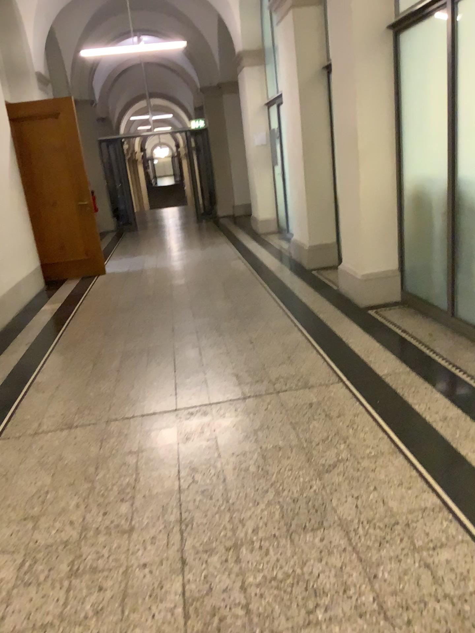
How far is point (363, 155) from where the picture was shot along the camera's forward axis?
4277 mm

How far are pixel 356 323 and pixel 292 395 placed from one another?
1.30 meters

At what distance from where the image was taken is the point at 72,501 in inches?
91.1

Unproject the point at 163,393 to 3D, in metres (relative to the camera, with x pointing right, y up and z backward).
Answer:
(-0.48, -0.50, -3.34)

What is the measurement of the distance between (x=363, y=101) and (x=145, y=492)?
133 inches

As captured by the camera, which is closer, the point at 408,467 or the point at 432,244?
the point at 408,467

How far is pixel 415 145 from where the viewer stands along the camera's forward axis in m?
4.04

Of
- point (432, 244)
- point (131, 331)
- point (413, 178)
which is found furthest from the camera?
point (131, 331)

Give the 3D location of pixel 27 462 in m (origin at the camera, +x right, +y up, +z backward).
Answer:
(-1.08, -0.76, -2.69)

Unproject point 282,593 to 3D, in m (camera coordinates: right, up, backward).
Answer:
(0.14, -0.91, -1.71)

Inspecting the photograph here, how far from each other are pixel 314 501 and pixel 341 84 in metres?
3.34

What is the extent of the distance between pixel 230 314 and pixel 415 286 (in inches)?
63.6

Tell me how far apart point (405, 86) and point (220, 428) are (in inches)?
122

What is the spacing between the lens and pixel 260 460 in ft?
8.13

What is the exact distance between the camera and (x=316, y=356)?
11.9 feet

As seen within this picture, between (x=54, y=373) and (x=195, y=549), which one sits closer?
(x=195, y=549)

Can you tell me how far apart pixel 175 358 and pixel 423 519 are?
2309 mm

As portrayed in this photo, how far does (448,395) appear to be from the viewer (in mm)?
2881

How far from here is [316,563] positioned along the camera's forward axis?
5.94 ft

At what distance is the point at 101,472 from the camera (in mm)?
2523

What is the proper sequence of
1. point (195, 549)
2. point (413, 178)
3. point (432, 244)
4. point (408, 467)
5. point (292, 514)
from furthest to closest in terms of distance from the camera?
point (413, 178)
point (432, 244)
point (408, 467)
point (292, 514)
point (195, 549)

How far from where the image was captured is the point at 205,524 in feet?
6.81

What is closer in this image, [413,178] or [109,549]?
[109,549]
